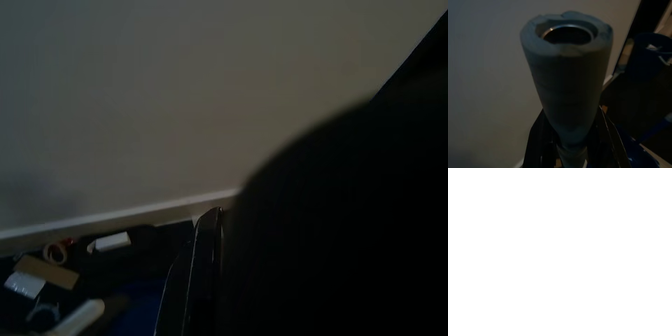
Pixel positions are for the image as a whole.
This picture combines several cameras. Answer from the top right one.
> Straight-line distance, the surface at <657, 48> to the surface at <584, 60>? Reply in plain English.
I'd say 114.5 cm.
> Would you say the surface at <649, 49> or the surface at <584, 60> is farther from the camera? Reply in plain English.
The surface at <649, 49> is deeper.
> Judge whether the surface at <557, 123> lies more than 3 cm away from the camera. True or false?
true
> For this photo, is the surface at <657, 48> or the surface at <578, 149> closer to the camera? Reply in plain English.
The surface at <578, 149> sits closer.
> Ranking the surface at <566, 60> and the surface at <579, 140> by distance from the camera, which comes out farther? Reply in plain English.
The surface at <579, 140> is farther.
